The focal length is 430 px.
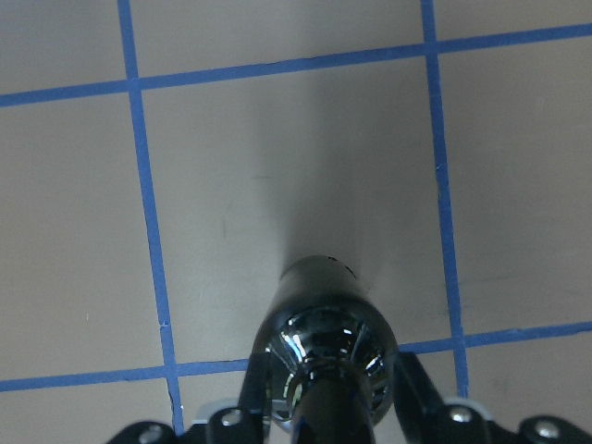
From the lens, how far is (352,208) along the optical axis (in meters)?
0.35

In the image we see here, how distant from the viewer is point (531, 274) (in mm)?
352

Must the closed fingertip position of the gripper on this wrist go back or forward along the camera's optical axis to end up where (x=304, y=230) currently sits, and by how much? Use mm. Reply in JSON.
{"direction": "forward", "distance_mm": 192}

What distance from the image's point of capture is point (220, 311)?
35.9 cm

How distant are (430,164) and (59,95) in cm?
30.7

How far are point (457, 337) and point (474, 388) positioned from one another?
0.156 feet

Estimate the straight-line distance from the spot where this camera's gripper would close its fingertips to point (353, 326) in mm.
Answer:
41

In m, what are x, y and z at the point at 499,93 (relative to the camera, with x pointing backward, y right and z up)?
(-0.343, 0.159, 0.102)

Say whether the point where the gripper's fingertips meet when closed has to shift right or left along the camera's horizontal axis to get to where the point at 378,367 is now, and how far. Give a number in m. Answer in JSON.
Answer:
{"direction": "right", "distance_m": 0.024}

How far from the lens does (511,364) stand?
35.8 centimetres

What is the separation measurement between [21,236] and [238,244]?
0.18m

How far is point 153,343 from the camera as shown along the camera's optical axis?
1.187 feet

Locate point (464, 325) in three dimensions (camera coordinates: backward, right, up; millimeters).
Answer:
(-356, 137, -87)

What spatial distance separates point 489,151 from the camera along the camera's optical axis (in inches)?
13.61

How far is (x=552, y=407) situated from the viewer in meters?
0.36

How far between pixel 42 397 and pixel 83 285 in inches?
4.18

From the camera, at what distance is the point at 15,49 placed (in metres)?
0.35

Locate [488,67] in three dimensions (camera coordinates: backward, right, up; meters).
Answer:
(-0.341, 0.151, 0.123)

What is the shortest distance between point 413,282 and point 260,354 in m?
0.23

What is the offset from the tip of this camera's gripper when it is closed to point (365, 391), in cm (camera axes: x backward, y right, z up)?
(-1.4, 1.5, -1.1)

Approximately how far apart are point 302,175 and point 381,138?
7.1 cm

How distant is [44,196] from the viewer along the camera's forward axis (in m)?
0.35
